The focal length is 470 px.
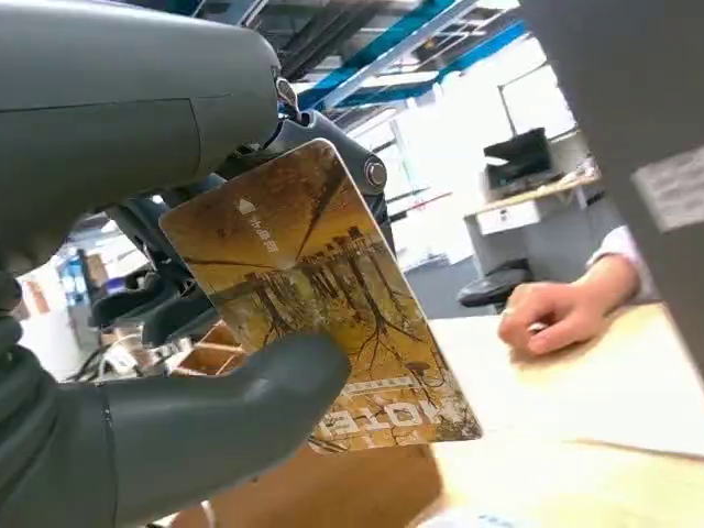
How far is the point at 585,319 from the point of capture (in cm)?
42.9

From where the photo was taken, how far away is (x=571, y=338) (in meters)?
0.423

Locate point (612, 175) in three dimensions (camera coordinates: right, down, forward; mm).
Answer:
(103, -35, 187)

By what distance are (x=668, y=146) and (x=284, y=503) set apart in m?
0.227

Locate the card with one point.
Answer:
(318, 298)

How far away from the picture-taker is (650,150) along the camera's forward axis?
173mm

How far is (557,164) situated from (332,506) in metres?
2.675

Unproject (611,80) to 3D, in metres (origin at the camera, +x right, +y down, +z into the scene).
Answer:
(0.094, -0.067, 0.171)

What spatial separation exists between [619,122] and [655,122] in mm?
12

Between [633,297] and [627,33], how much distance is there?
15.13 inches

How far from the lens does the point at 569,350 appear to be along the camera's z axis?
1.385 feet

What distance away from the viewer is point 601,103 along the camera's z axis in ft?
0.581

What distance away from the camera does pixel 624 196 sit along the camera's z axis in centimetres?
18.8

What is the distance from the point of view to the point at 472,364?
1.529 feet

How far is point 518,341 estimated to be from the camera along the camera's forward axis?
44.3 cm

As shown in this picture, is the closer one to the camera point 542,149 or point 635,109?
point 635,109
